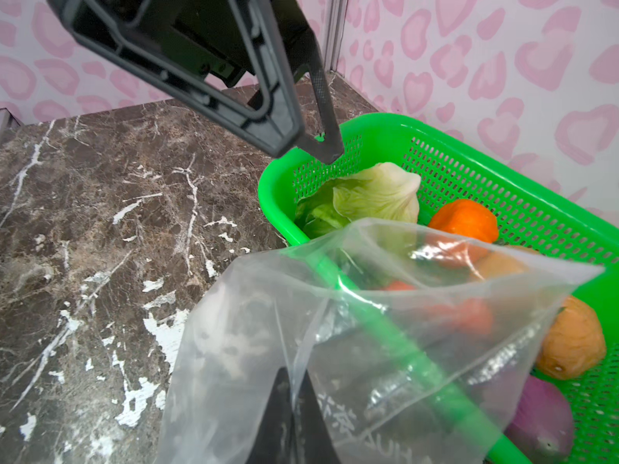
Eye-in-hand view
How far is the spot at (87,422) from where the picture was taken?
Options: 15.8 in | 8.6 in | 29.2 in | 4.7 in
8.6 in
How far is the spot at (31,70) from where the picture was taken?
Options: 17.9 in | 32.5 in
17.9 in
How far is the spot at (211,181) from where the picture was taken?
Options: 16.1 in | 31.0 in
16.1 in
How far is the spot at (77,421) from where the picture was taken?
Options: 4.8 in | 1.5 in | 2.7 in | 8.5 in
8.5 in
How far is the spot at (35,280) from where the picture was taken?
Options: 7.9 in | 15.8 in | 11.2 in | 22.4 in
11.2 in
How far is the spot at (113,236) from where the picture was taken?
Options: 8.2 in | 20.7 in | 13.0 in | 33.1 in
13.0 in
